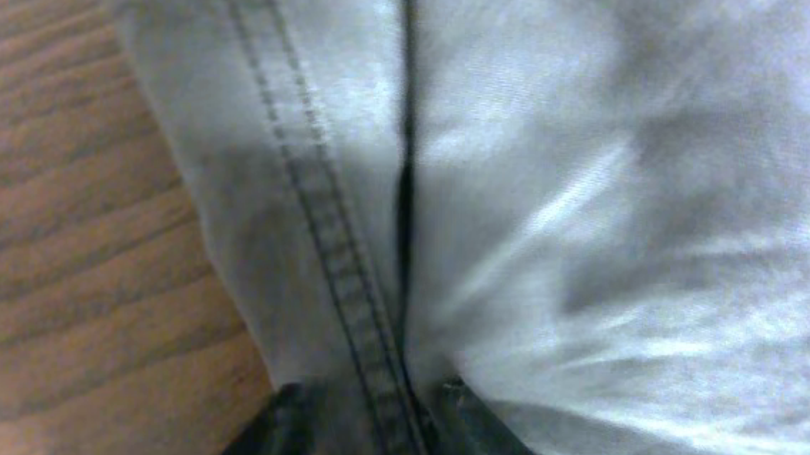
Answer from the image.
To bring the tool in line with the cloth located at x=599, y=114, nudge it right.
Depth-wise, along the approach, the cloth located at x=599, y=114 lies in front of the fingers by 5.3 cm.
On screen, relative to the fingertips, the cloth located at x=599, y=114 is higher.
